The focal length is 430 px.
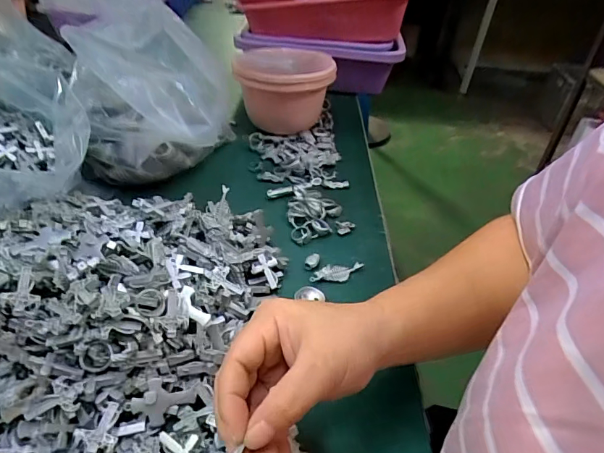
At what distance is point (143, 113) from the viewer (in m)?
0.441

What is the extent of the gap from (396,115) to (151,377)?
1.866 meters

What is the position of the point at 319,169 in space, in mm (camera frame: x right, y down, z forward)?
(23, -76, 572)

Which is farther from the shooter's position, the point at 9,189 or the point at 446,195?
the point at 446,195

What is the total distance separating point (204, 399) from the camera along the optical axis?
1.006ft

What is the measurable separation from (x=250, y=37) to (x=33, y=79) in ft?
1.166

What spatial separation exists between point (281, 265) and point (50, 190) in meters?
0.240

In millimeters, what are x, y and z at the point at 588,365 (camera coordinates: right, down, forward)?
(121, 59, 182)

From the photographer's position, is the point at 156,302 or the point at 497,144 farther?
the point at 497,144

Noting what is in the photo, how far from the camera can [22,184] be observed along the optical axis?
1.387ft

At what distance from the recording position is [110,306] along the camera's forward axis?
306 mm

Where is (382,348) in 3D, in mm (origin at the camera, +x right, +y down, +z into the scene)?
(49, 75, 263)

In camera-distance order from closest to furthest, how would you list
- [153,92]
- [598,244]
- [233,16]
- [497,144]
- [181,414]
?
[598,244] → [181,414] → [153,92] → [233,16] → [497,144]

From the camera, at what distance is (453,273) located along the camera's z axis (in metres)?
0.322

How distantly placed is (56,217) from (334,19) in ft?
1.651

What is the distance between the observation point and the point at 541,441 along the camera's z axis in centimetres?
19.1

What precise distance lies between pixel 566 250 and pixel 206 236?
11.77 inches

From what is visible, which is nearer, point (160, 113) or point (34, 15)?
point (160, 113)

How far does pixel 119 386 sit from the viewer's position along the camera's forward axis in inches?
11.81

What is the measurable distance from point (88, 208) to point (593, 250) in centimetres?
39.2

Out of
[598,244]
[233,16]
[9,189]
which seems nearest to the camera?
[598,244]

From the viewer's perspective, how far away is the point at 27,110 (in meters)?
0.478

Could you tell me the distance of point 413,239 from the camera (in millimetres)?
1580
